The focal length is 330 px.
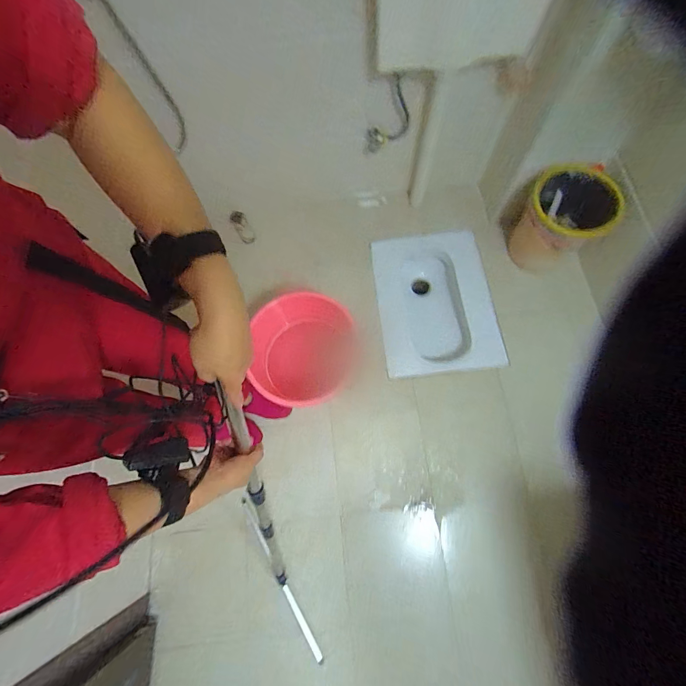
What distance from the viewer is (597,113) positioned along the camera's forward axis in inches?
35.69

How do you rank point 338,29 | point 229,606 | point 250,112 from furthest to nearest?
point 250,112 → point 229,606 → point 338,29

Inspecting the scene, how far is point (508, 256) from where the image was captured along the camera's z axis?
129.8cm

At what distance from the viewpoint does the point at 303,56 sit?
3.048ft

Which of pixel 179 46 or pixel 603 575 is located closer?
pixel 603 575

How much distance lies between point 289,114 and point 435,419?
3.741ft

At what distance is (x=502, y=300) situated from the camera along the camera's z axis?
132.5 cm

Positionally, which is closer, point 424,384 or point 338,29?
point 338,29

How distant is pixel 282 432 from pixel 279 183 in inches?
41.05

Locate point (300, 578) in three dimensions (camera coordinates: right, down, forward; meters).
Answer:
(-0.126, 0.692, 0.977)

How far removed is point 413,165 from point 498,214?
385 millimetres

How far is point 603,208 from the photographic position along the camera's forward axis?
1.05 meters

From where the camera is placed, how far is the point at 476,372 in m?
1.15

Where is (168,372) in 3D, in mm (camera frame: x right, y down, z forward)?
(-303, 51, 577)

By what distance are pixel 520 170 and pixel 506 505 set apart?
1.12 meters

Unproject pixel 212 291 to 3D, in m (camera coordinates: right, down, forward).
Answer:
(-0.125, -0.050, 0.318)

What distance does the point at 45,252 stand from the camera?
1.294 ft

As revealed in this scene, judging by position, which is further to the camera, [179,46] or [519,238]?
[519,238]

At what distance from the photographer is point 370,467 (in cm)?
105.8

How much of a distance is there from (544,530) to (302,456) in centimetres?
75.0

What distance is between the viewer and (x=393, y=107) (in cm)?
97.9

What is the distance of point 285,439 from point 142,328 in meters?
0.62

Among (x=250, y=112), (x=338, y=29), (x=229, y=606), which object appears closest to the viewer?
(x=338, y=29)
